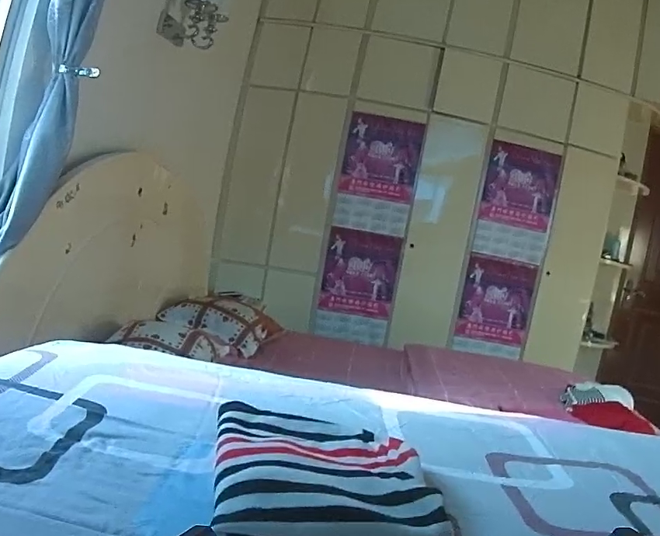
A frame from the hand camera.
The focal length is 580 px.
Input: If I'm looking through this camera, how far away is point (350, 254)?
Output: Approx. 3.2 meters.
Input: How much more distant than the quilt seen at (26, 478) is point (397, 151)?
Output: Approx. 2.6 meters.
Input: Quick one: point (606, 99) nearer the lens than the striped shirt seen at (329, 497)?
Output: No.
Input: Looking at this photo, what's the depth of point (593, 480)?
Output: Approx. 0.7 meters.
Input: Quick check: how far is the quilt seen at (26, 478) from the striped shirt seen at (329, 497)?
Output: Approx. 0.3 meters.
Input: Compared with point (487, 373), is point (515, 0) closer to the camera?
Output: No.
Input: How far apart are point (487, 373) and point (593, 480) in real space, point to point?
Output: Approx. 1.6 meters.
